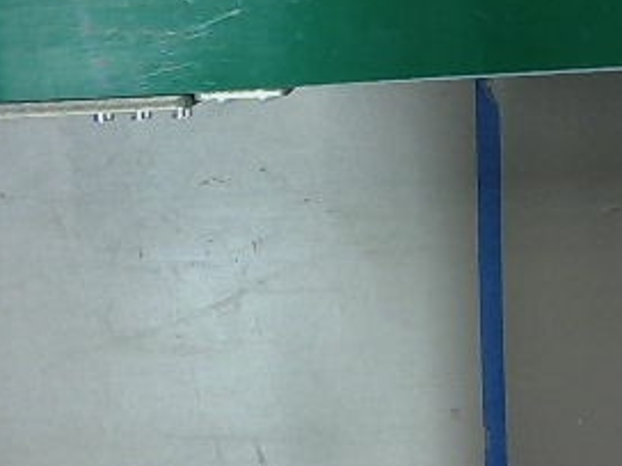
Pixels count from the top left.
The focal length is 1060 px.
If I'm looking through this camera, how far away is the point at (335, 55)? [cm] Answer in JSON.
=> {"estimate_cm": 36.8}
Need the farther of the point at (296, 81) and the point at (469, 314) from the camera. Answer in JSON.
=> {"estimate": "point at (469, 314)"}
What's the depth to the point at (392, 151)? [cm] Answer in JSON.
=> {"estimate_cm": 44.6}
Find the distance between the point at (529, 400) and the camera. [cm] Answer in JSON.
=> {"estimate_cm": 47.0}
